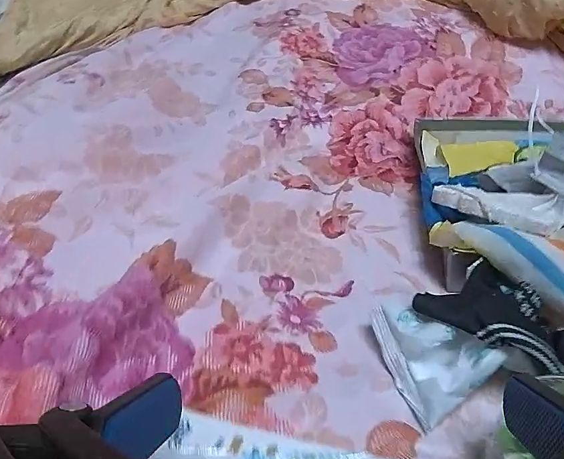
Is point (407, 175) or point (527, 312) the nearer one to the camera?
point (527, 312)

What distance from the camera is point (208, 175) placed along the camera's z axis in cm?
41.4

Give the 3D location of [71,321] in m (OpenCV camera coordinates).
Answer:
(-0.105, 0.044, 0.229)

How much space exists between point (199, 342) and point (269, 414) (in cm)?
6.2

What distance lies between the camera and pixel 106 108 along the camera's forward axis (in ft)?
1.406

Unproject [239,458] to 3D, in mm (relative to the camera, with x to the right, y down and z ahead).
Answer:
(-19, 92, 187)

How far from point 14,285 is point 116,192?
0.121m

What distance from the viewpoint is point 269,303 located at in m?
0.308

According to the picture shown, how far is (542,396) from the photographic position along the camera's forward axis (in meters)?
0.107

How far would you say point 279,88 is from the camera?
0.539 meters

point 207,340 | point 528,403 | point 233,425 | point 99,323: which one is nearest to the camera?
point 528,403

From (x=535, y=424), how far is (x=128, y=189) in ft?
1.028

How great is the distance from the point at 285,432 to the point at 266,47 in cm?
47.0

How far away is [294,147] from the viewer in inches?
19.20

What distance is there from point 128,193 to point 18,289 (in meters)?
0.129

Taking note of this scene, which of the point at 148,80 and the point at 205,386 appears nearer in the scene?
the point at 205,386

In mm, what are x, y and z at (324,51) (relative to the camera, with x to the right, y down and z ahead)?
(49, -218, 588)

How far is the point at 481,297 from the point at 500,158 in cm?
29.4

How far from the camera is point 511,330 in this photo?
0.229m

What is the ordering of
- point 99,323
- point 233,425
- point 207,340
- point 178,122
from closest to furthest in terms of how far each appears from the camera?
point 233,425, point 99,323, point 207,340, point 178,122

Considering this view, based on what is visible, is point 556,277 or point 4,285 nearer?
point 4,285

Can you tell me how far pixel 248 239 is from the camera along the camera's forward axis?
35.6 cm

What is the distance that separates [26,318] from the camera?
9.11 inches
